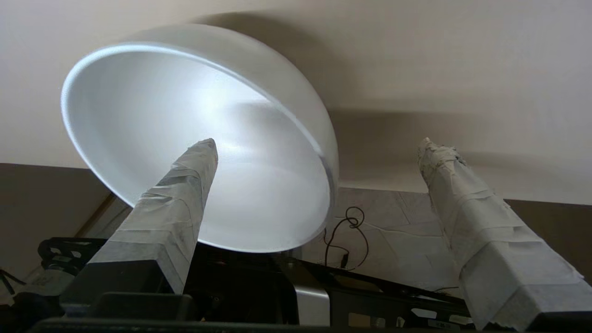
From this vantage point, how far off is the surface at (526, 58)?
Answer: 12.0 centimetres
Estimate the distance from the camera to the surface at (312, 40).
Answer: 13.5 centimetres
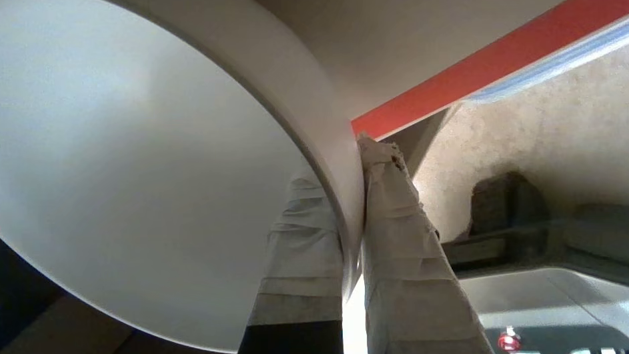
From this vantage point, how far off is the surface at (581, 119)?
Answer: 57.7 centimetres
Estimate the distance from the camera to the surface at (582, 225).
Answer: 47.1 centimetres
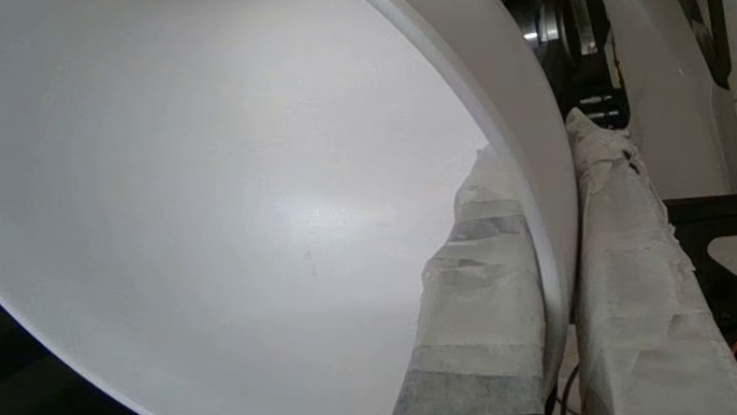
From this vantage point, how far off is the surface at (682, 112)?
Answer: 82.4 centimetres
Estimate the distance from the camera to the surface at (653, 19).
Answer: 74.6 centimetres
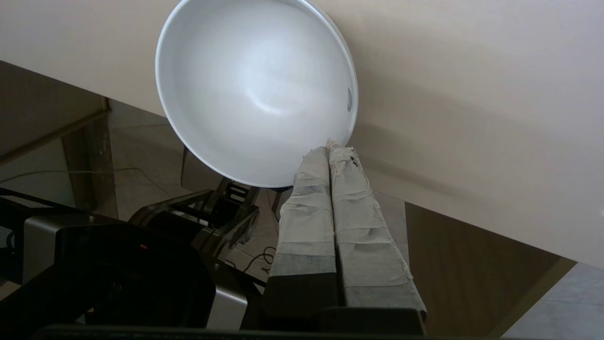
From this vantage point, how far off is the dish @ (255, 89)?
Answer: 20.6 centimetres
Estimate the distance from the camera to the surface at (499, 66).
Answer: 18.4 centimetres
